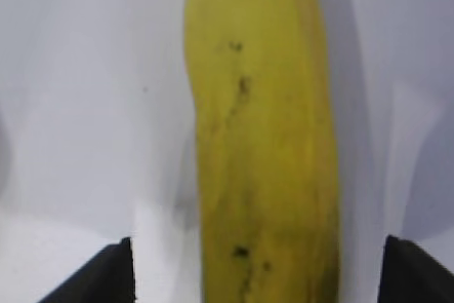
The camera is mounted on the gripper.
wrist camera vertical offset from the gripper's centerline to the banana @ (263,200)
up by 2.3 cm
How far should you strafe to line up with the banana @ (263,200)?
right by 0.2 cm
